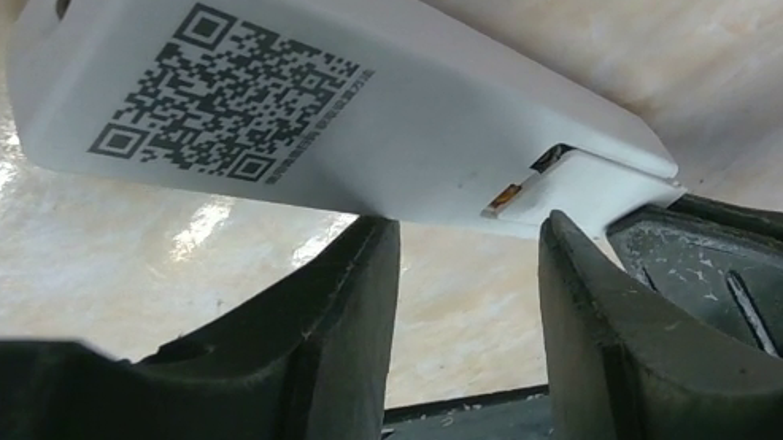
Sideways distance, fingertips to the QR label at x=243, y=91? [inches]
That's 1.1 inches left.
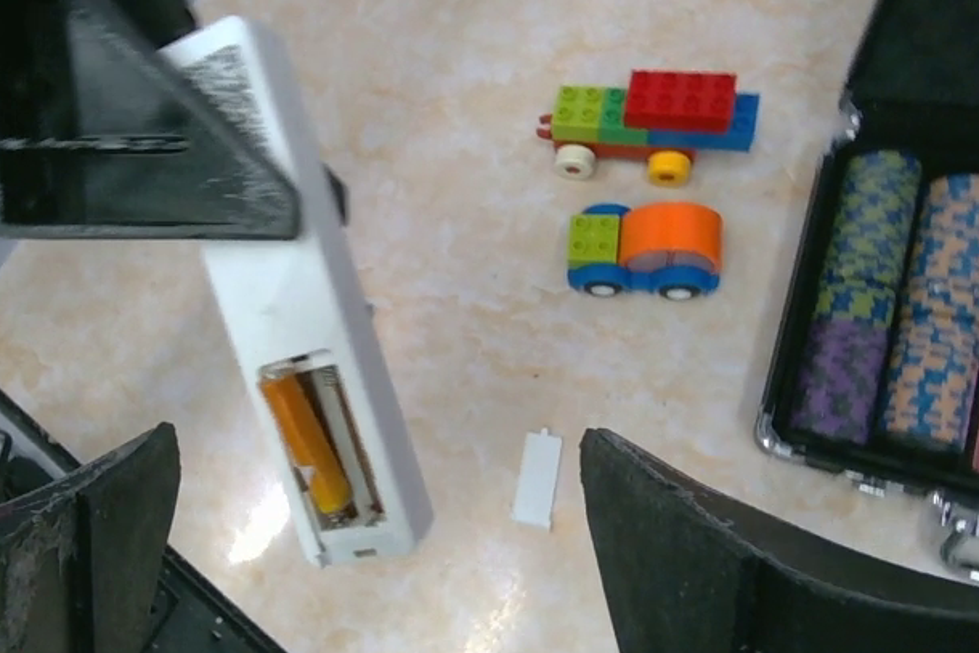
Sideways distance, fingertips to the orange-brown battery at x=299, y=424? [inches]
That's 0.9 inches left.
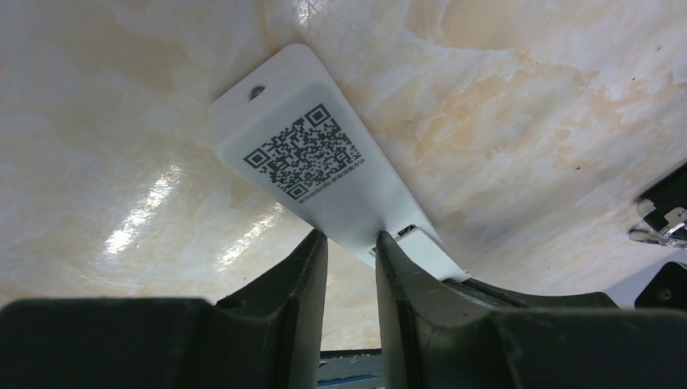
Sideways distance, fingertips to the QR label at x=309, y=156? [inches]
That's 0.5 inches left.
